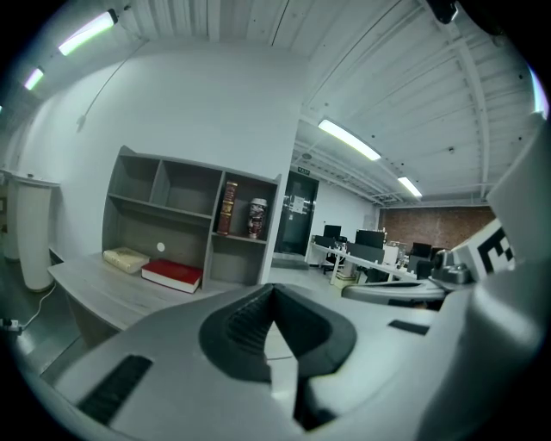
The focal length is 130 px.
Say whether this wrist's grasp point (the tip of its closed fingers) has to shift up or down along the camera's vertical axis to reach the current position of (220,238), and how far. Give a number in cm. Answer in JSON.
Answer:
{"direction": "down", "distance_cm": 3.7}

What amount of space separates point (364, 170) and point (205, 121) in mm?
3591

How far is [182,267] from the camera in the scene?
552mm

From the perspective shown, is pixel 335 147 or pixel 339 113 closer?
pixel 339 113

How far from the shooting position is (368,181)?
3.167m

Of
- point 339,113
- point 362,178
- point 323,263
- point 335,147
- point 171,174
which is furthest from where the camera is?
point 323,263

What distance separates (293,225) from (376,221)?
3.661m

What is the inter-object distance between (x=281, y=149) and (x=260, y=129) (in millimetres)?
177

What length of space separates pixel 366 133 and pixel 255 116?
2117 millimetres

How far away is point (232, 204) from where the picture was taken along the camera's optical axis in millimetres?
502

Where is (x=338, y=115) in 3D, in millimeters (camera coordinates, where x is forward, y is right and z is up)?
(1534, 966, 1586)

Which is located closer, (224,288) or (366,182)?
(224,288)

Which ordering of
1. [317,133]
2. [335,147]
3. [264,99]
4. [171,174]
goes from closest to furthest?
[171,174], [264,99], [317,133], [335,147]

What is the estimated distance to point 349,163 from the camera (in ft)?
8.955

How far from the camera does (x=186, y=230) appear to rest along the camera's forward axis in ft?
1.937

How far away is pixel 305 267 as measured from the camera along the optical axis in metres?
3.252

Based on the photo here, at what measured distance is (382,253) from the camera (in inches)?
67.14

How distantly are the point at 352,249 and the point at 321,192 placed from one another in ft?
6.477

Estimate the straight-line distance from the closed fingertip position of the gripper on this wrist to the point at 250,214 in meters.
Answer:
0.527

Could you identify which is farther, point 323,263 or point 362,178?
point 323,263

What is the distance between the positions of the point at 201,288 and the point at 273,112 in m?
1.082

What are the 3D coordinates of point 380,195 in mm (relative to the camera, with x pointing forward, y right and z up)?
(3792, 3686, 862)

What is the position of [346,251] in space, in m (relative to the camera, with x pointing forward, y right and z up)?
(2.427, 1.465, -0.645)

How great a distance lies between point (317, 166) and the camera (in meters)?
3.267

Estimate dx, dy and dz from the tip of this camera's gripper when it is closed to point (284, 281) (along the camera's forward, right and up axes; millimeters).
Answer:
(2272, 179, -1127)

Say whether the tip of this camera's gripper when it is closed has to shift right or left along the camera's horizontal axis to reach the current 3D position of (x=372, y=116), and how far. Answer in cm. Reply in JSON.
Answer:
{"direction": "right", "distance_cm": 141.3}

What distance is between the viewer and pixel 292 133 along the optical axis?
751 mm
